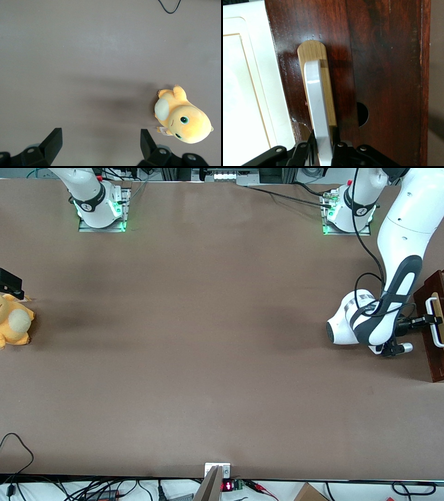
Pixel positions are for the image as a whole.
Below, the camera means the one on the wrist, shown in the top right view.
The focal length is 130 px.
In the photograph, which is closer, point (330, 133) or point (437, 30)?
point (330, 133)

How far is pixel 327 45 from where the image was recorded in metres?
0.140

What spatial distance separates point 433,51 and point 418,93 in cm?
6.0

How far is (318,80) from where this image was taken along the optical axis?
0.366ft

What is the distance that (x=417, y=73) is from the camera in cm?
18.8

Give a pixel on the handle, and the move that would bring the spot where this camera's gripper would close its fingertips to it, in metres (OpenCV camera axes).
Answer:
(317, 97), offset (-0.003, -0.042, -0.048)

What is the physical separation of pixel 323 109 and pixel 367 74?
95 mm

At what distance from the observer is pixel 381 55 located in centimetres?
18.2

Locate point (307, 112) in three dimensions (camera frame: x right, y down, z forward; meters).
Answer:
(-0.032, 0.032, 0.158)

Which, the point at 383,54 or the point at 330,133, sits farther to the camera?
the point at 383,54

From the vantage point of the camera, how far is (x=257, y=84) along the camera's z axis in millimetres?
189

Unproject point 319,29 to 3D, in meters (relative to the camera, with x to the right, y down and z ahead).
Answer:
(-0.016, -0.057, 0.138)

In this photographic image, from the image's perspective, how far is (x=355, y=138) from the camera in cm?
16.4

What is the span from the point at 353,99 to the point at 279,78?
0.108 metres

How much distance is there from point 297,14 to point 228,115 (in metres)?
0.179

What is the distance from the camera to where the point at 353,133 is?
16.2 cm

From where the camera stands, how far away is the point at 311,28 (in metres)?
0.137

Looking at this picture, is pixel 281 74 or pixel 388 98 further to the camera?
pixel 388 98
